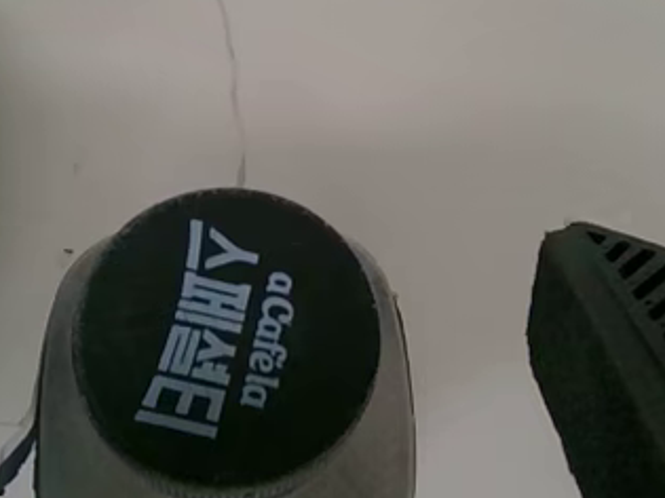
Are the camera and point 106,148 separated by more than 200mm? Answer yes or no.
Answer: Yes.
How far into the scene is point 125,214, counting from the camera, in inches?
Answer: 11in.
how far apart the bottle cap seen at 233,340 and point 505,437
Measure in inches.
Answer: 7in.
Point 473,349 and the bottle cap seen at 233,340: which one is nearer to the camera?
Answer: The bottle cap seen at 233,340.
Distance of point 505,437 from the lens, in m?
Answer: 0.27m.
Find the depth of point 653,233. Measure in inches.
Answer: 12in.
